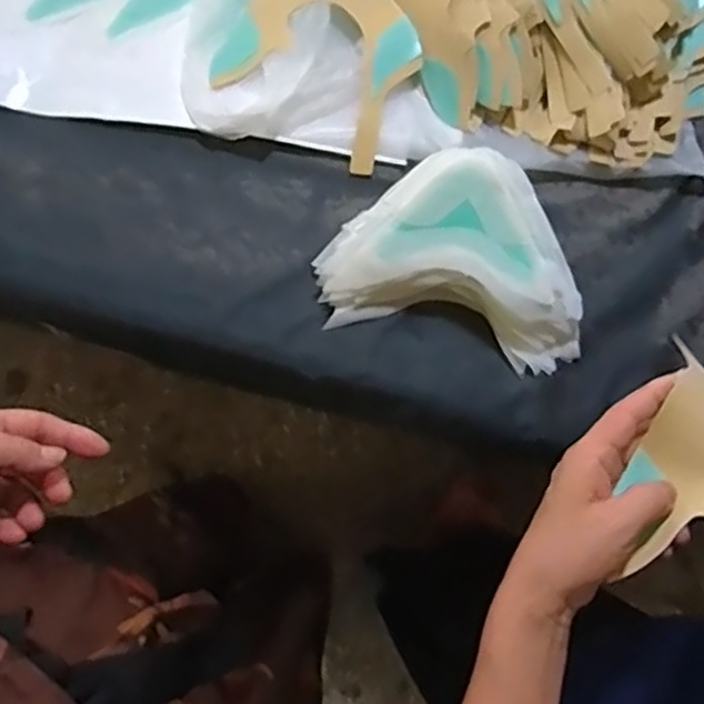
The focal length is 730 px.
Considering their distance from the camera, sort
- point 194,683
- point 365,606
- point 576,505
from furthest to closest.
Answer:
point 365,606, point 194,683, point 576,505

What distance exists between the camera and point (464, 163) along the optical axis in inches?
22.32

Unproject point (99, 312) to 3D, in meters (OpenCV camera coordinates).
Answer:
(-0.213, -0.034, 0.626)

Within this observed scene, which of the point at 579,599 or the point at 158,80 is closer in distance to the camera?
the point at 579,599

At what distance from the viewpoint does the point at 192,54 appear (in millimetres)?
644

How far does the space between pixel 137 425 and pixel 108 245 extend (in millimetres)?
832

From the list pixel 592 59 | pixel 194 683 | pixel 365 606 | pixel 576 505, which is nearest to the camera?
pixel 576 505

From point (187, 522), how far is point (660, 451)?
0.574 metres

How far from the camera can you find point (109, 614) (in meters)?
0.451

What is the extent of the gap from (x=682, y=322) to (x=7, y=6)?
66.0cm

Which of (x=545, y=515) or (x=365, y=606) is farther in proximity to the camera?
(x=365, y=606)

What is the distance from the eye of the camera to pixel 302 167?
641 millimetres

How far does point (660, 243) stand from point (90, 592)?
0.529 m

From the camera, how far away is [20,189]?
629mm

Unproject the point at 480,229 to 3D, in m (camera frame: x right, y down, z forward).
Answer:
(0.101, -0.097, 0.567)

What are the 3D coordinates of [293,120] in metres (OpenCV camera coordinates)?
(-0.050, -0.200, 0.624)

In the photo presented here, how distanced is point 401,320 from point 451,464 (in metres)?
0.768

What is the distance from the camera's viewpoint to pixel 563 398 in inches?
23.92

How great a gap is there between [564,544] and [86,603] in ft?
0.922

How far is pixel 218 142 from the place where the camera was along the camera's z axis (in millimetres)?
636

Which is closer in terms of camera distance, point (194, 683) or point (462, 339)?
point (194, 683)

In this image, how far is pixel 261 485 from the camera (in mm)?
1350

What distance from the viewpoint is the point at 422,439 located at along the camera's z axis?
4.586 ft
